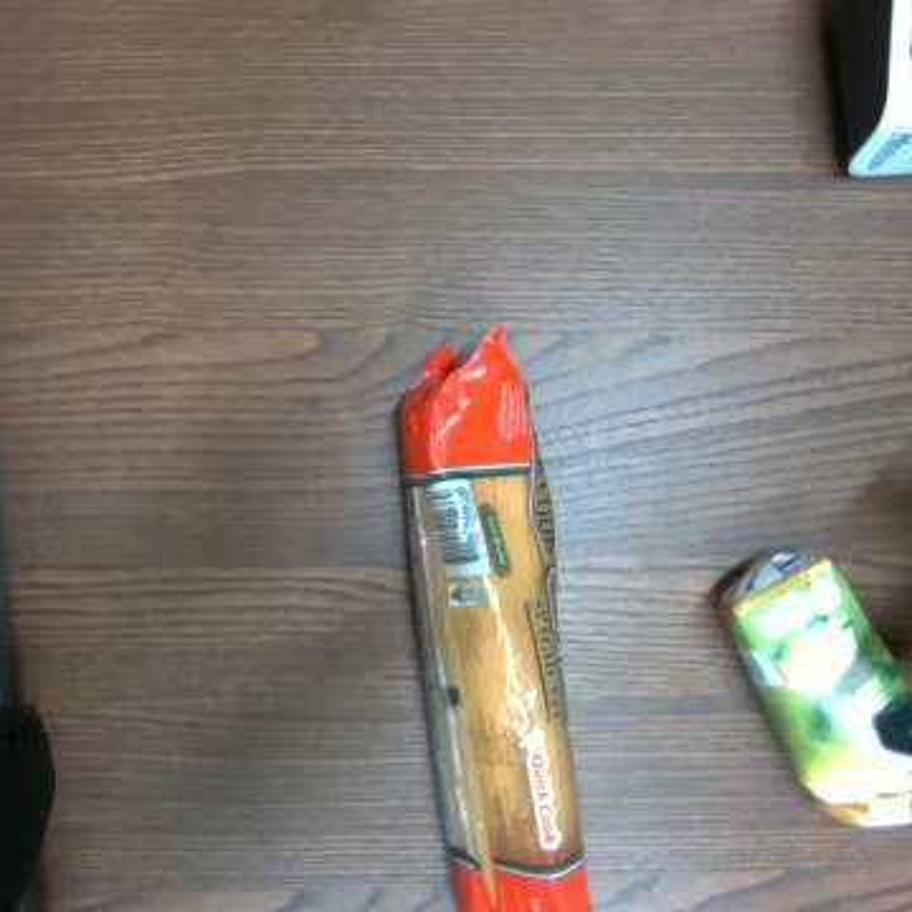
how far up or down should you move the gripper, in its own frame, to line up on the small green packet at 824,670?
Down: 19.0 cm
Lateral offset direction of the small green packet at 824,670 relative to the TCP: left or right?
Right
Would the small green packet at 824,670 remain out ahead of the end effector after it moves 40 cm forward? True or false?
False
